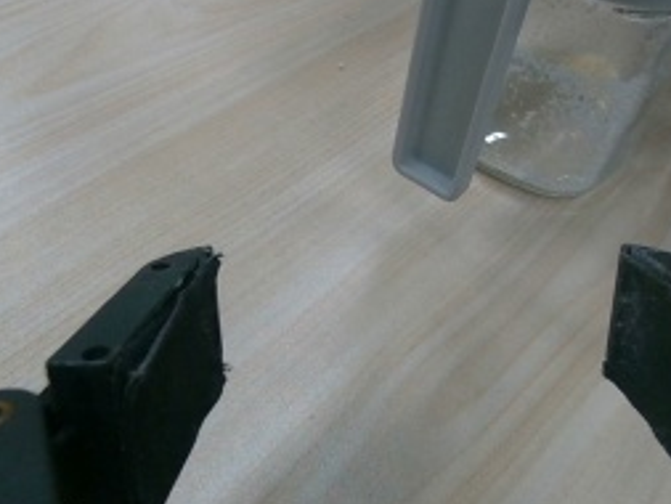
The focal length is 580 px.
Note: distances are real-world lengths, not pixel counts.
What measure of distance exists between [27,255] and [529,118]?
5.80 inches

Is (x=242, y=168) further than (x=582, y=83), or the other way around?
(x=242, y=168)

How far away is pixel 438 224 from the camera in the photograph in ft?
0.58

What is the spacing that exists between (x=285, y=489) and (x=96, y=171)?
0.12 metres

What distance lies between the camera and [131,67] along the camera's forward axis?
21.8 cm

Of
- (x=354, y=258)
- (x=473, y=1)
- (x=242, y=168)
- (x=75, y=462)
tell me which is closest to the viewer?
(x=75, y=462)

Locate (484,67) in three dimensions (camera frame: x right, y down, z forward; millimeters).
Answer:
(33, -41, 124)

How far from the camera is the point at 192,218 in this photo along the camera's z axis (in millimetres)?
176

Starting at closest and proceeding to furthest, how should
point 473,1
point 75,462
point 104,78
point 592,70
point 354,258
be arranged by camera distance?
point 75,462, point 473,1, point 592,70, point 354,258, point 104,78

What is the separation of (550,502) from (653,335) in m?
0.06

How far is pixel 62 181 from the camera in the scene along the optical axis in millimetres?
183

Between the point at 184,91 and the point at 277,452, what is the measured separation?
13.5cm

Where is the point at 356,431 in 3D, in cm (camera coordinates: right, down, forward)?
(0.5, 4.2, 13.8)

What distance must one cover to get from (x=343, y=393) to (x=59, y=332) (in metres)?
0.07

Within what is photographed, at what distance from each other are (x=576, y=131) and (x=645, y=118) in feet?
0.23

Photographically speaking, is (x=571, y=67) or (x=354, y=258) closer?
(x=571, y=67)

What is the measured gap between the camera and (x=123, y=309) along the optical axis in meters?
0.08

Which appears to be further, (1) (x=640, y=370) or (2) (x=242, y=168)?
(2) (x=242, y=168)

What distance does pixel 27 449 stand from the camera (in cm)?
6.2

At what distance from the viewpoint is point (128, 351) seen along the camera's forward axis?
7.1 cm

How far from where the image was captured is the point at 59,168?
0.611 ft

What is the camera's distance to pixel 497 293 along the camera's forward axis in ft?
0.53

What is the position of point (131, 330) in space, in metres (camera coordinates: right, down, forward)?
(-0.025, 0.010, 0.074)
